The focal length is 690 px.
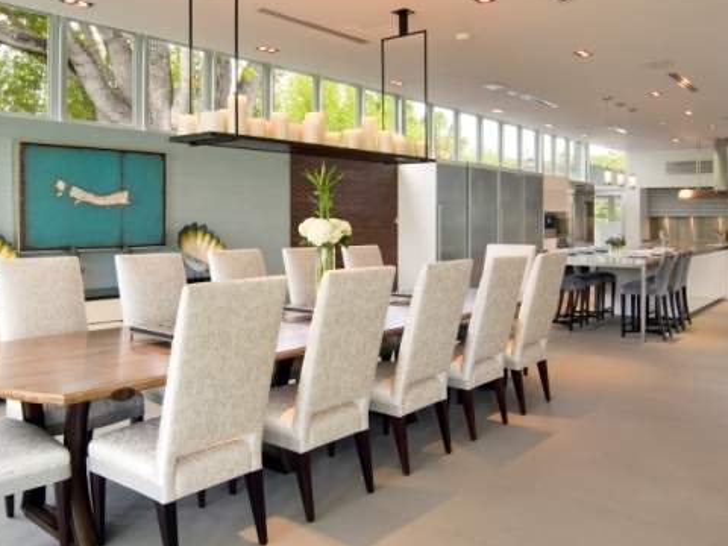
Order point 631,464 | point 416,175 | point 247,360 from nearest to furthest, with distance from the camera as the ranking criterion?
1. point 247,360
2. point 631,464
3. point 416,175

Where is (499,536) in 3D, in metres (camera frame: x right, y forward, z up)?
(0.52, 2.87, -1.03)

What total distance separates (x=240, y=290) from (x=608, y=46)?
465 cm

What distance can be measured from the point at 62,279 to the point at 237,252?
1.41m

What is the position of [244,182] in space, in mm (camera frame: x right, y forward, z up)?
(-1172, 6667, 886)

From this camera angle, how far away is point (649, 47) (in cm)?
585

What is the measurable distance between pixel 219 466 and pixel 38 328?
1.49m

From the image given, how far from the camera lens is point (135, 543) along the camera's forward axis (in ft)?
8.74

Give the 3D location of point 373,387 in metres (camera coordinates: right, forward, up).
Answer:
(0.04, 3.47, -0.56)

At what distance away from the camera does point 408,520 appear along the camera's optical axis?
2.97 meters

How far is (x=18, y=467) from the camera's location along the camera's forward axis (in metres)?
2.29

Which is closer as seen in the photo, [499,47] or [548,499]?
[548,499]

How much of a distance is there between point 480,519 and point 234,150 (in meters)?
4.48

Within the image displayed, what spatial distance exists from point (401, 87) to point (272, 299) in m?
5.85

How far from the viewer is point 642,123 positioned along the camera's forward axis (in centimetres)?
1027

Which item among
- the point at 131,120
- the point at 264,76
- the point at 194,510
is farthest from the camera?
the point at 264,76

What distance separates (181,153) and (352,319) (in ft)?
12.3

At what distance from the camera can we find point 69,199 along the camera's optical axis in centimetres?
524

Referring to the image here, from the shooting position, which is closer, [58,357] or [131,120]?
[58,357]

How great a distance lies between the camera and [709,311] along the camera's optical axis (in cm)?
996

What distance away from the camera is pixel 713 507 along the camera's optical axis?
10.6 ft

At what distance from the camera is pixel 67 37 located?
17.4ft

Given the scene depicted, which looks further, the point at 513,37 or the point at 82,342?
the point at 513,37
